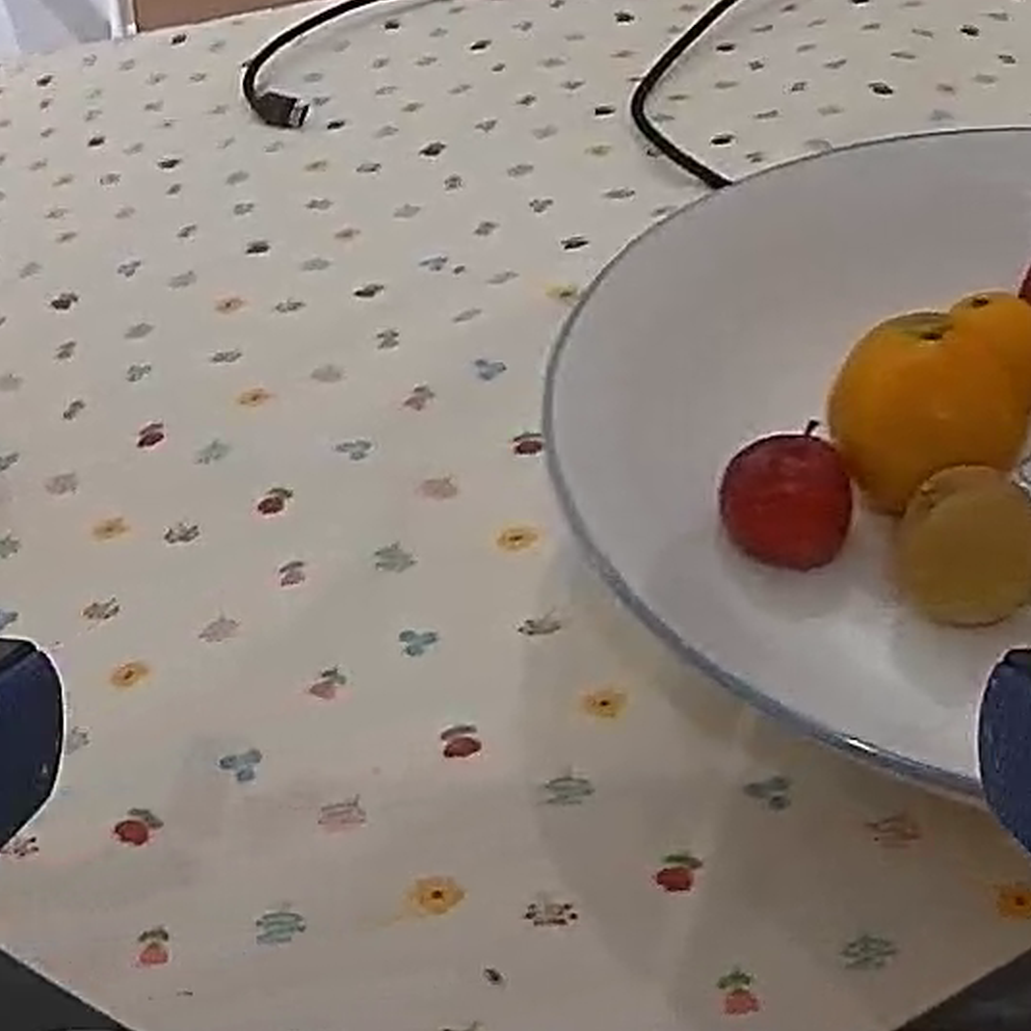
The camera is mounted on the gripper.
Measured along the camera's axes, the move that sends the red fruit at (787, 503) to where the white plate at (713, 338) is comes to 0.7 centimetres left, 2.8 centimetres up and 4.4 centimetres forward.
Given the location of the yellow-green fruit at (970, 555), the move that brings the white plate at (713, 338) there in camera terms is 3.5 centimetres right, 3.5 centimetres down and 6.5 centimetres back.
